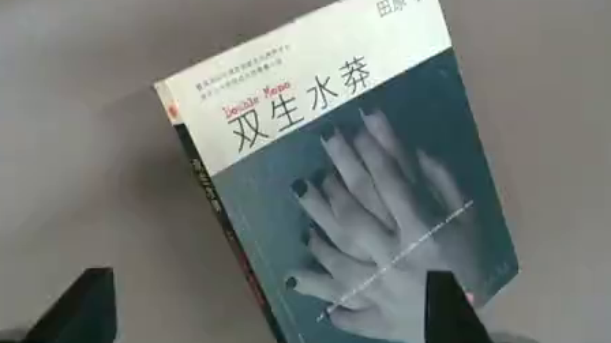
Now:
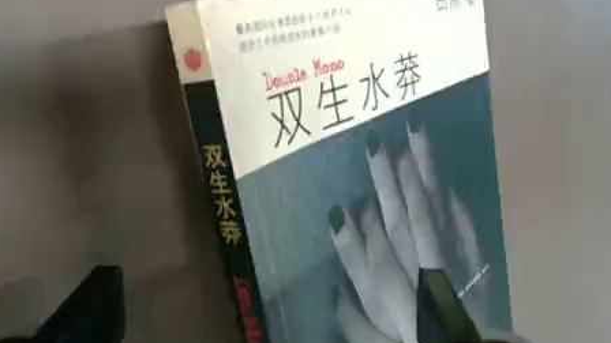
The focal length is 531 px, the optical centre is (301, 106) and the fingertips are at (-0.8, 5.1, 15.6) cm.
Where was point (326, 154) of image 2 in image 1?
[284, 147]
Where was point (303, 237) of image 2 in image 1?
[271, 203]
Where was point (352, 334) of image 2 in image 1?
[325, 259]
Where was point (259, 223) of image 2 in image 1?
[233, 200]
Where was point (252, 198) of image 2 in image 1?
[225, 185]
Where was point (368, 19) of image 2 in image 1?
[309, 45]
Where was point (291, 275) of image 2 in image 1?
[263, 227]
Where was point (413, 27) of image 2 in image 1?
[356, 37]
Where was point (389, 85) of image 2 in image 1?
[336, 86]
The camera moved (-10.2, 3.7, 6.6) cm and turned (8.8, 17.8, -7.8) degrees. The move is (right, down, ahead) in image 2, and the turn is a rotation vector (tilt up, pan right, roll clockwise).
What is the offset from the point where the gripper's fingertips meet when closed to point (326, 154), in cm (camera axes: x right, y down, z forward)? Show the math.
Same point in image 1: (284, 147)
Lens distortion: small
Corrected for the turn = (284, 147) rotated by (-8.8, -17.8, 7.8) degrees = (97, 222)
Shift in x = 97 - 326 = -229 px
Pixels from centre = 97 - 301 = -204 px
Depth = (focal length * move right - pixels from centre * move ahead) / shift = (531 * (-10.2) - (-204) * 6.6) / (-229) = (-5416.2 - (-1346.4)) / (-229) = -4069.8 / (-229) = 17.8 cm
Right of the camera = (x - centre x) * depth / focal length = (326 - 301) * 17.8 / 531 = 0.8 cm
Down from the camera = (y - centre y) * depth / focal length = (154 - 106) * 17.8 / 531 = 1.6 cm
Offset = (right, down, depth) - fingertips = (0.8, 1.6, 17.8) - (-0.8, 5.1, 15.6) = (1.6, -3.5, 2.2) cm
Would closing now pinch that exact spot? no
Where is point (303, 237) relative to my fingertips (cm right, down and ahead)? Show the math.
Same point in image 1: (271, 203)
Lens distortion: small
Corrected for the turn = (271, 203) rotated by (-8.8, -17.8, 7.8) degrees = (71, 284)
Shift in x = 71 - 303 = -232 px
Pixels from centre = 71 - 301 = -230 px
Depth = (focal length * move right - pixels from centre * move ahead) / shift = (531 * (-10.2) - (-230) * 6.6) / (-232) = (-5416.2 - (-1518)) / (-232) = -3898.2 / (-232) = 16.8 cm
Right of the camera = (x - centre x) * depth / focal length = (303 - 301) * 16.8 / 531 = 0.1 cm
Down from the camera = (y - centre y) * depth / focal length = (237 - 106) * 16.8 / 531 = 4.1 cm
Offset = (right, down, depth) - fingertips = (0.1, 4.1, 16.8) - (-0.8, 5.1, 15.6) = (0.9, -1.0, 1.2) cm
Would closing now pinch that exact spot? maybe
